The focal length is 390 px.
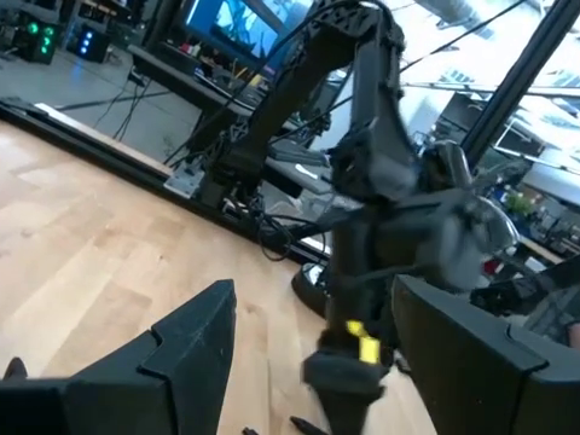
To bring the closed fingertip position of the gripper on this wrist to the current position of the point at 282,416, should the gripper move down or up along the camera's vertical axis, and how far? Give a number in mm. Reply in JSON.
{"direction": "down", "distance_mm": 164}

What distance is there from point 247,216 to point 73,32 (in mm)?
5223

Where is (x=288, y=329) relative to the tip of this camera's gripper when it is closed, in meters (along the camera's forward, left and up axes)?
(0.390, 0.009, -0.123)

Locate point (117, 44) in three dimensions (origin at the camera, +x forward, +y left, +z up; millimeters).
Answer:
(5027, 2259, 2271)

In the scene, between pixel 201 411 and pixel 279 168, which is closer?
pixel 201 411

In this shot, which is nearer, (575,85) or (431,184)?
(431,184)

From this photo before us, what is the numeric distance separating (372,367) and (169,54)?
4.047 feet

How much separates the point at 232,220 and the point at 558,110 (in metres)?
5.453

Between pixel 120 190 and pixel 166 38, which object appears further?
pixel 166 38

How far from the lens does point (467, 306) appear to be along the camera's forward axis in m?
0.085

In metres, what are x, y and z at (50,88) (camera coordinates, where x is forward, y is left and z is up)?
(3.626, 2.290, 1.228)

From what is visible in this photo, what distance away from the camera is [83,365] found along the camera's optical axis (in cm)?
29.4

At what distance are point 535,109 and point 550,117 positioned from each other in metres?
0.192

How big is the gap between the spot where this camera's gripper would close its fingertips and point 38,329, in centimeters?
29.0

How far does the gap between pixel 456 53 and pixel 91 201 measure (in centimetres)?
490.8

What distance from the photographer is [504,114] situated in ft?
2.159

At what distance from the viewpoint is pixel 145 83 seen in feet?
4.203

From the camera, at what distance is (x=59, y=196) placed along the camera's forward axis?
49.4 cm

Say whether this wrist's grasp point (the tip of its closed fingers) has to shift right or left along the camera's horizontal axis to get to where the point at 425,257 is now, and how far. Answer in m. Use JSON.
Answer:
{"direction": "right", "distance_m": 0.091}

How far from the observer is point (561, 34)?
0.623 m

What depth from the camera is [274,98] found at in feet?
1.908

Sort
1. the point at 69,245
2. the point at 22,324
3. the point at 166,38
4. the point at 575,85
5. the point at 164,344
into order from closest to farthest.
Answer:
1. the point at 164,344
2. the point at 22,324
3. the point at 69,245
4. the point at 166,38
5. the point at 575,85

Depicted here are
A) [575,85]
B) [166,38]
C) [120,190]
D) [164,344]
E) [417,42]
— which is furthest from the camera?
[417,42]

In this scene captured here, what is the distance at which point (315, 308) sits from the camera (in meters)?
0.582

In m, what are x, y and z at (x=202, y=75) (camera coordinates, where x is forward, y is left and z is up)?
(1.239, 0.281, 0.453)

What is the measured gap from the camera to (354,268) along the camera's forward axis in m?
0.336

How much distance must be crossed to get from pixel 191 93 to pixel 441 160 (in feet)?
2.911
